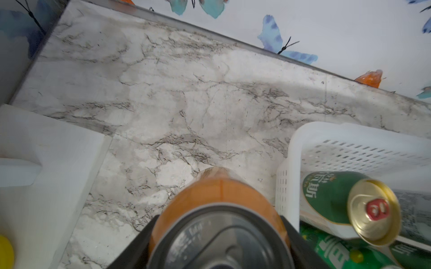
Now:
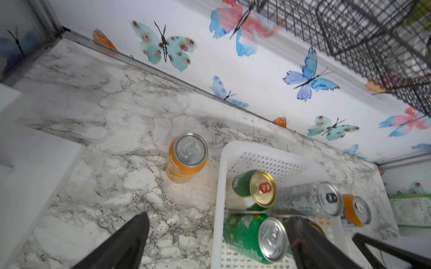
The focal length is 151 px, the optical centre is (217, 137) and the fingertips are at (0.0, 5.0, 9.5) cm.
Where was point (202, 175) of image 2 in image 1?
[252, 167]
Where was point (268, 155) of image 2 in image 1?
[365, 142]
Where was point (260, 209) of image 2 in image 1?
[363, 243]
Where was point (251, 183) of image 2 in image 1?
[349, 199]
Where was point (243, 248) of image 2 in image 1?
out of view
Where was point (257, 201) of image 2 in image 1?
[361, 233]
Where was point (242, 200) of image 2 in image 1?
[328, 224]
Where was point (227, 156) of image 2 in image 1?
[300, 148]
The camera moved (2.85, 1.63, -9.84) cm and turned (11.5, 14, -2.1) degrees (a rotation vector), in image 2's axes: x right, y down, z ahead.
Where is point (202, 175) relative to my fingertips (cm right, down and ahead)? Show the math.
In image 1: (252, 167)
Lens distortion: small
With the camera's turn undone = (252, 167) rotated by (-11.5, -14, 2.1) degrees = (214, 200)
Disparity in y = 200 − 175 = 25 px
Pixels from centre = 200 − 137 = 63 px
Depth = (focal length × move down − pixels from centre × move ahead) ÷ disparity = (151 × 1.63 − 63 × (-9.84)) ÷ 25 = (246.13 − (-619.92)) ÷ 25 = 866.05 ÷ 25 = 34.6 cm
Right of the camera ≈ -3.5 cm
Down from the camera ≈ 8.3 cm
From the fingertips = (right, down, depth) − fingertips = (-3.5, 8.3, 34.6) − (0.0, 5.0, 9.5) = (-3.5, 3.3, 25.1) cm
If I closed now, would that point be between the fingertips? no
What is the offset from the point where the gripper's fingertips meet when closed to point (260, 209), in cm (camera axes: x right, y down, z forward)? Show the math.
In image 1: (363, 243)
Lens distortion: small
With the camera's turn undone = (363, 243) rotated by (-11.5, -14, 2.1) degrees = (317, 274)
Disparity in y = 274 − 209 = 65 px
Pixels from centre = 274 − 137 = 137 px
Depth = (focal length × move down − pixels from centre × move ahead) ÷ disparity = (151 × 1.63 − 137 × (-9.84)) ÷ 65 = (246.13 − (-1348.08)) ÷ 65 = 1594.21 ÷ 65 = 24.5 cm
Right of the camera ≈ 7.0 cm
Down from the camera ≈ 11.1 cm
From the fingertips = (right, down, depth) − fingertips = (7.0, 11.1, 24.5) − (0.0, 5.0, 9.5) = (7.0, 6.1, 15.0) cm
If I closed now, would that point be between the fingertips? no
